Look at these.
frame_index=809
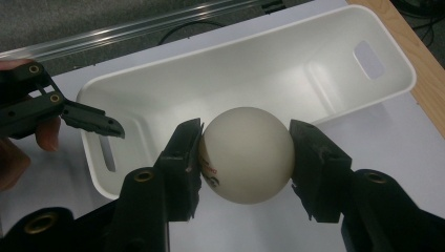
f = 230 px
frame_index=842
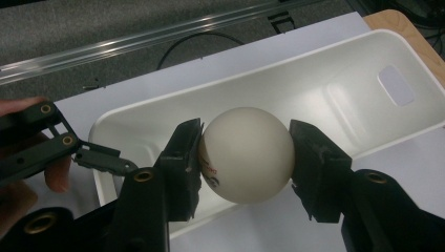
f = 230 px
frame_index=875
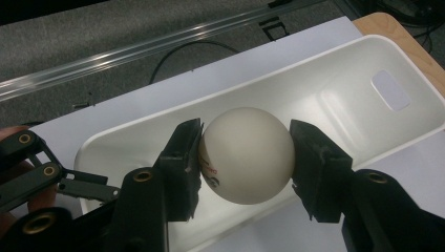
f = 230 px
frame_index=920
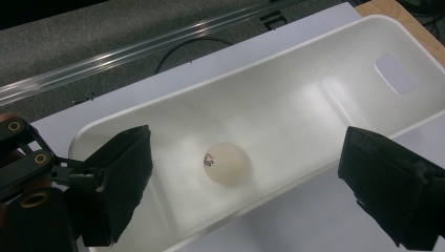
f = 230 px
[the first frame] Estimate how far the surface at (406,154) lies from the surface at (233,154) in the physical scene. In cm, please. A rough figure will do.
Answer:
30cm
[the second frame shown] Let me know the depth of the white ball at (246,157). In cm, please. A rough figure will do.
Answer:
8cm
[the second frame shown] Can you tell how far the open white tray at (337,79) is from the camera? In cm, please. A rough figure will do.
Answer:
28cm
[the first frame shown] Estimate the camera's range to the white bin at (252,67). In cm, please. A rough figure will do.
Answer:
26cm
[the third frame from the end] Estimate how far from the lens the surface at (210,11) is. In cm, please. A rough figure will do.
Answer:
117cm
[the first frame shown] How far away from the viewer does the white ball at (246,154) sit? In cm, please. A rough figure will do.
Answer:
8cm
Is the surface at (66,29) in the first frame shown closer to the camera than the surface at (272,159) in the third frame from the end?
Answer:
no
